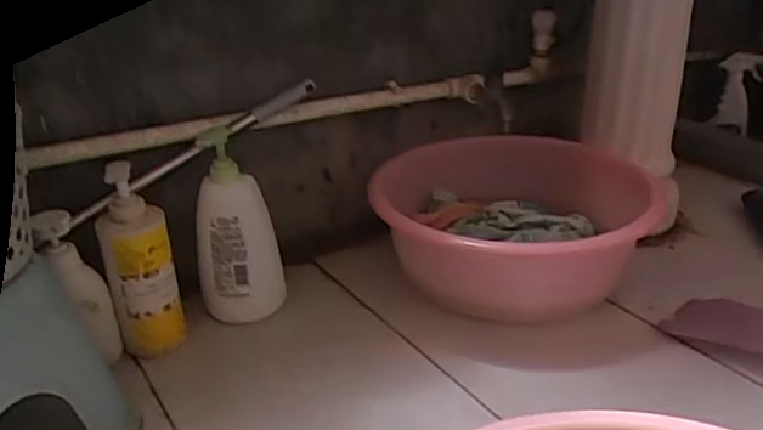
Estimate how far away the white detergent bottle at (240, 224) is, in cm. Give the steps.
Opposite edges: (217, 128), (250, 322)
True size ≈ 25.9 cm
Size in pixels = √((250 − 217)² + (322 − 128)²) = 197 px
Focal length ≈ 700 px
Distance from the camera = focal length × true size ÷ size in pixels = 700 × 25.9 ÷ 197 = 92.0 cm
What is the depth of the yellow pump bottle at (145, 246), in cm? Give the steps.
Opposite edges: (117, 161), (155, 356)
True size ≈ 24.3 cm
Size in pixels = √((155 − 117)² + (356 − 161)²) = 199 px
Distance from the camera = focal length × true size ÷ size in pixels = 700 × 24.3 ÷ 199 = 85.5 cm
